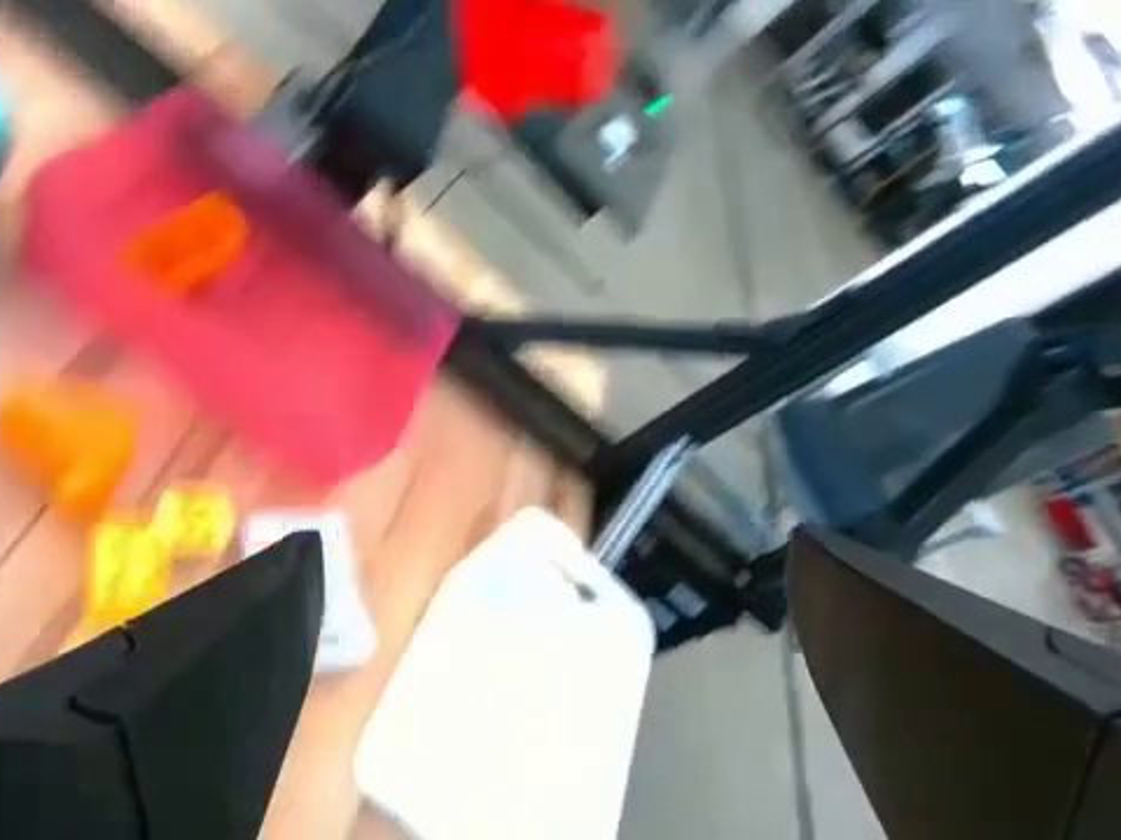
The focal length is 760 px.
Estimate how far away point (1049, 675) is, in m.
0.064
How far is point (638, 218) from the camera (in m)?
1.025
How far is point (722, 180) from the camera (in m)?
5.066
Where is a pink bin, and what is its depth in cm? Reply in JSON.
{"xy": [304, 348], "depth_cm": 56.0}
